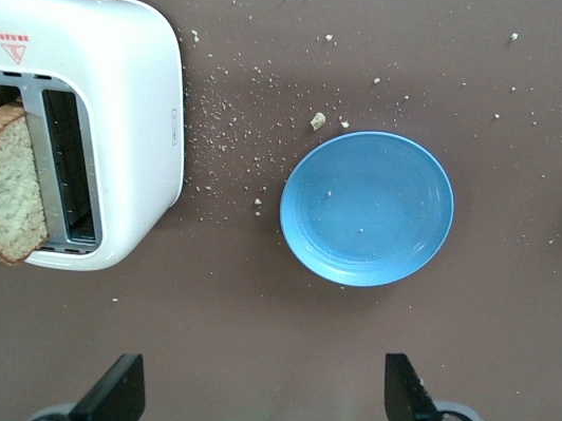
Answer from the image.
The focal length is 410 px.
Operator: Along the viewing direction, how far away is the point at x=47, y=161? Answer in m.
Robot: 0.325 metres
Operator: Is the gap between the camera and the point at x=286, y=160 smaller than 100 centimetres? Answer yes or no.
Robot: yes
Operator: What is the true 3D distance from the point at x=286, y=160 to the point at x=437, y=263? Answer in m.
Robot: 0.234 metres
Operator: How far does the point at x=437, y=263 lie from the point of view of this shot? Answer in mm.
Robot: 515 millimetres
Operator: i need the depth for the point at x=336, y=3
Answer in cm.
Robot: 39.8 centimetres
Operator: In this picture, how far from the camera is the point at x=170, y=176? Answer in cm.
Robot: 43.2 centimetres
